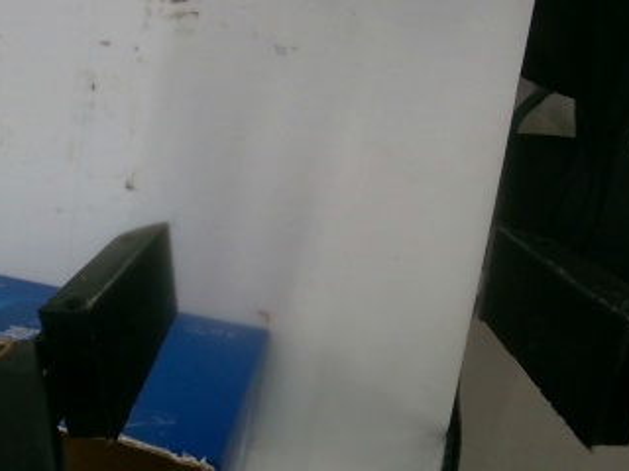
- closer one? the spot at pixel (608, 52) / the spot at pixel (173, 81)
- The spot at pixel (173, 81) is the nearer one.
- How far would I have to move to get from the spot at pixel (539, 18) to the spot at pixel (89, 65) in a straight line in centimetres?
- The distance is about 41.7 centimeters.
- What is the distance between the camera and the spot at pixel (248, 146) in centimetres?
- It's roughly 29.7 centimeters from the lens.
- The spot at pixel (539, 18) vs the spot at pixel (57, 42): how much deeper into the scene is the first in centimetres?
- The spot at pixel (539, 18) sits 14.2 centimeters further back.
